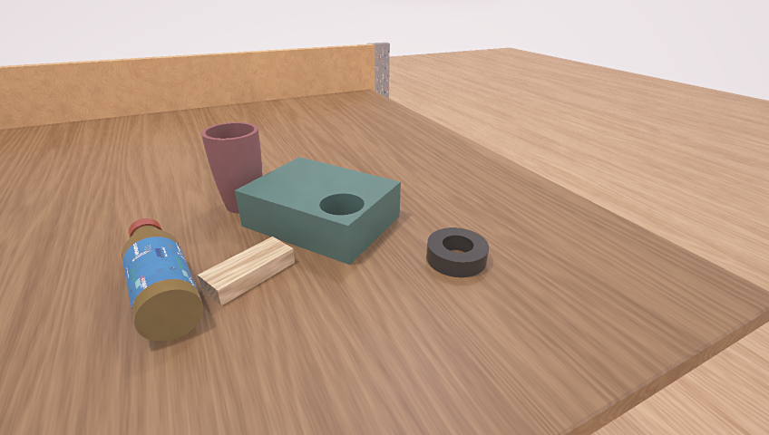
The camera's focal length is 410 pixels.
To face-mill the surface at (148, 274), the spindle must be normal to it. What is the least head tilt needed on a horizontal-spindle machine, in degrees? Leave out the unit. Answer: 76
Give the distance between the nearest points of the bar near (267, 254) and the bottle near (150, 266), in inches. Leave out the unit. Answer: 0.2
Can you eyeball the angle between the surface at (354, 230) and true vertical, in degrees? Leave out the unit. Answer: 0
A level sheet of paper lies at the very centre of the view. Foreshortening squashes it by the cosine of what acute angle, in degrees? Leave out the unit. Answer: 59
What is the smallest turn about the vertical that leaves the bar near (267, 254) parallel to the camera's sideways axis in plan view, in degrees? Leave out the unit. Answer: 51
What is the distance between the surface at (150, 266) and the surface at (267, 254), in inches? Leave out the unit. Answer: 4.0
